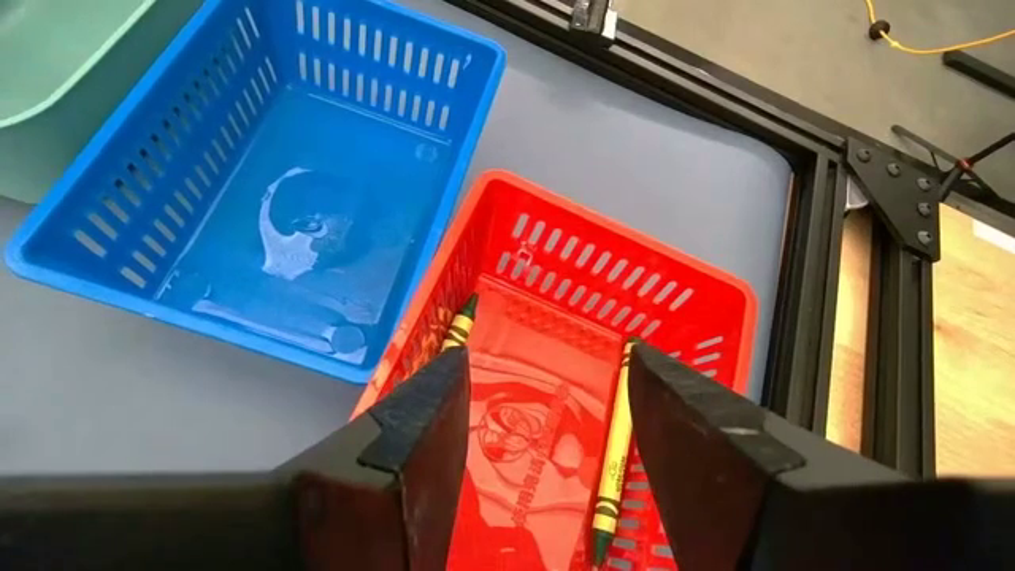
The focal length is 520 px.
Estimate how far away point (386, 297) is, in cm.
21.9
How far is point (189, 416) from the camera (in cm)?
18.7
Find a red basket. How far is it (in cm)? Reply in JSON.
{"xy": [579, 284], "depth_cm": 21.7}
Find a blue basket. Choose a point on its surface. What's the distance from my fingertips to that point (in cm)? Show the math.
Where the fingertips would meet: pixel (556, 372), depth ≈ 10.9 cm
Blue basket: pixel (241, 216), depth ≈ 22.0 cm
Ahead = object depth − fingertip depth = 22.0 − 10.9 = 11.1 cm
Right of the fingertips ≈ -12.4 cm
Down from the fingertips ≈ -4.7 cm
Straight-line distance = √(ahead² + right² + down²) = √(11.1² + (-12.4)² + (-4.7)²) = 17.3 cm
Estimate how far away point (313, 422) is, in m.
0.20
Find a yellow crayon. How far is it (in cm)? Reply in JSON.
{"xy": [619, 438], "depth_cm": 20.9}
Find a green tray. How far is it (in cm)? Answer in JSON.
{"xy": [92, 72], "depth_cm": 16.8}
